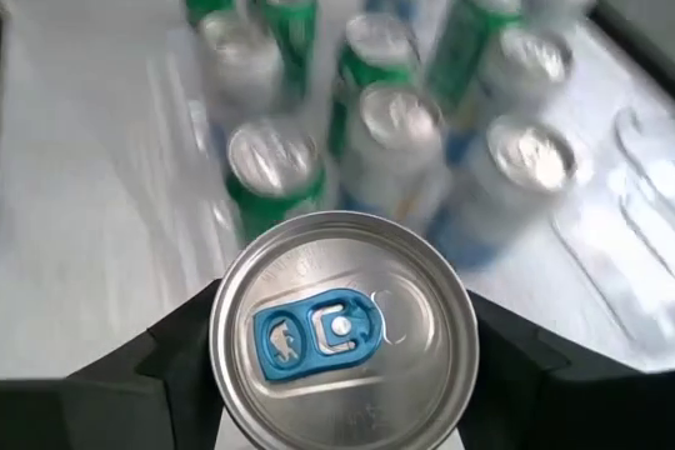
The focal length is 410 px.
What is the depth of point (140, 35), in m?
0.496
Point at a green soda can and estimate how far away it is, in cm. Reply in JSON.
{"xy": [288, 25], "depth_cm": 34.0}
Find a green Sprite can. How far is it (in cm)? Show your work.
Position in the image: (276, 174)
Edge pixels: (228, 188), (320, 157)
Apparent span = sqrt((320 - 228)^2 + (188 - 157)^2) = 97 px
Physical span: about 5.9 cm
Distance = focal length * physical span / apparent span = 410 * 5.9 / 97 = 24.9 cm
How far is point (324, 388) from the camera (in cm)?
7.3
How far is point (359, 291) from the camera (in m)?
0.081
